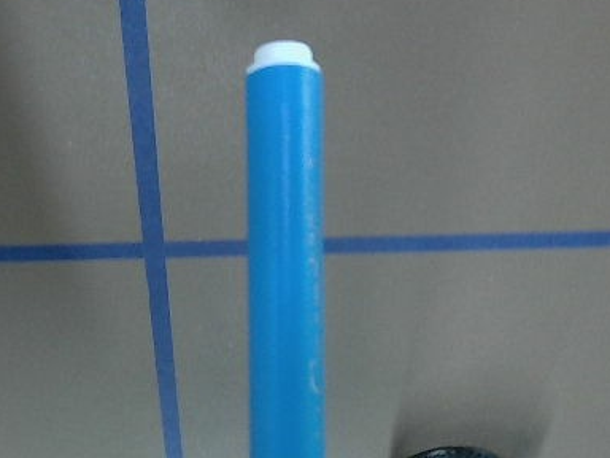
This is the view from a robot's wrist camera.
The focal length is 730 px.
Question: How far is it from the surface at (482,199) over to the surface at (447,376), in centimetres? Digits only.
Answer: 11.7

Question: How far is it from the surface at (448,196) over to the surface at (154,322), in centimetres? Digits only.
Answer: 15.8

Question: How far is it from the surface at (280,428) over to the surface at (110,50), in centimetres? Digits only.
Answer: 20.5

